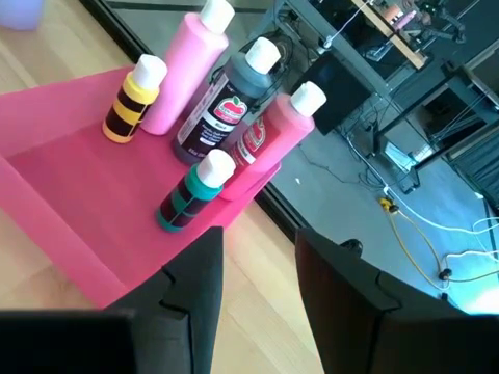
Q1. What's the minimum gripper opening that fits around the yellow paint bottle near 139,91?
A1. 31 mm

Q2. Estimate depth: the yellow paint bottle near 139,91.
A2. 319 mm

